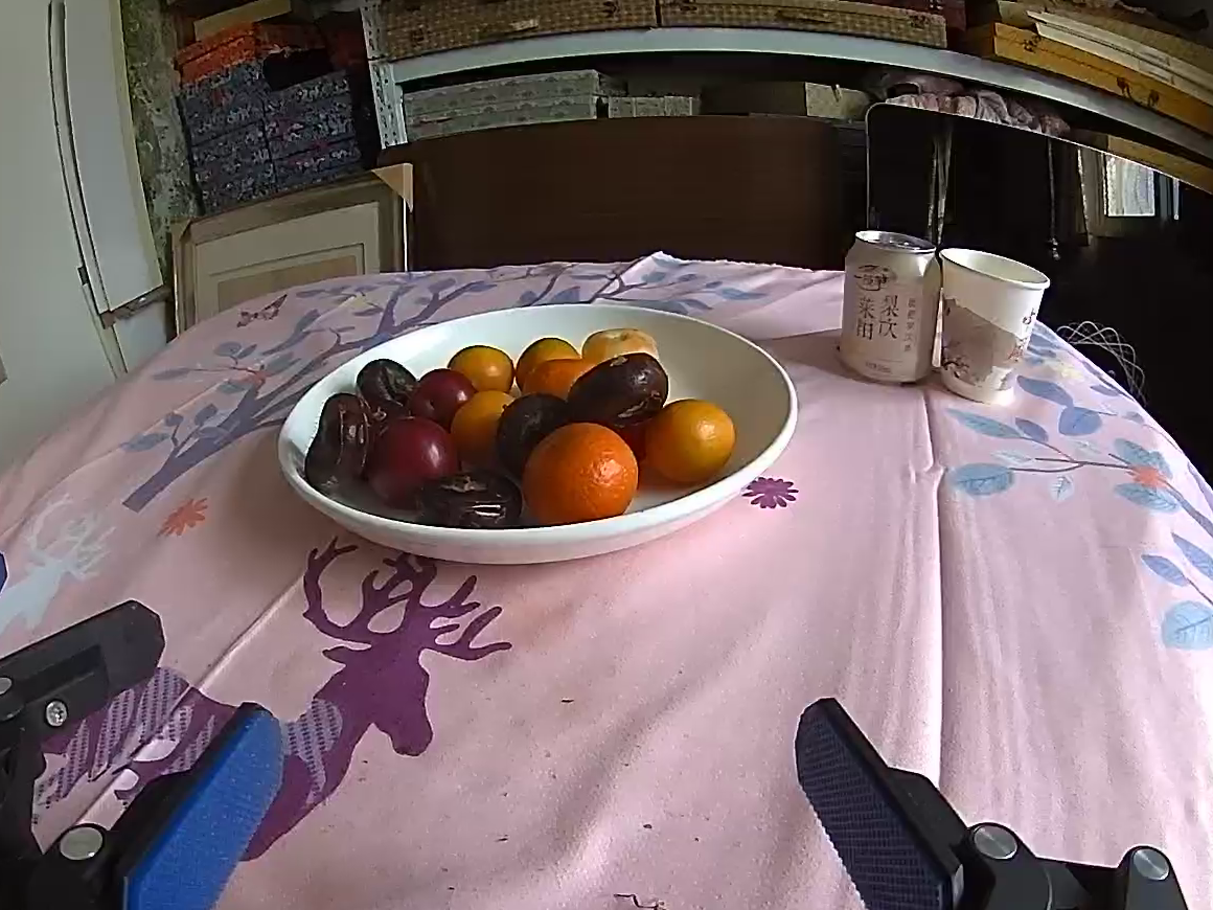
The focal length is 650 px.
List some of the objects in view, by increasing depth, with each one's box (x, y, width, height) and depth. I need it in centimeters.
1. orange fruit: [522, 424, 116, 100]; 23.5 cm
2. orange fruit: [644, 399, 92, 85]; 26.0 cm
3. dark brown date: [303, 394, 67, 98]; 27.6 cm
4. orange fruit: [450, 390, 63, 74]; 28.6 cm
5. paper cup: [939, 248, 110, 156]; 28.8 cm
6. orange fruit: [522, 358, 70, 41]; 29.6 cm
7. beverage can: [839, 230, 101, 153]; 32.4 cm
8. orange fruit: [514, 337, 65, 55]; 34.0 cm
9. orange fruit: [448, 345, 66, 47]; 34.0 cm
10. orange fruit: [581, 328, 78, 35]; 34.7 cm
11. white plate: [278, 303, 519, 261]; 36.2 cm

